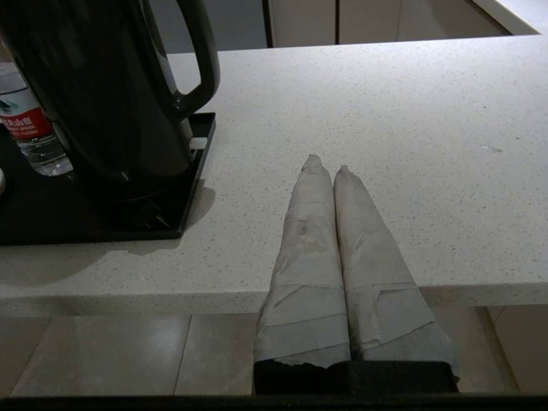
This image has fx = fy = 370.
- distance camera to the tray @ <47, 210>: 44cm
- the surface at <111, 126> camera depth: 36cm
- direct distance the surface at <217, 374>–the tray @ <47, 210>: 84cm
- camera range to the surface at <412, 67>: 61cm
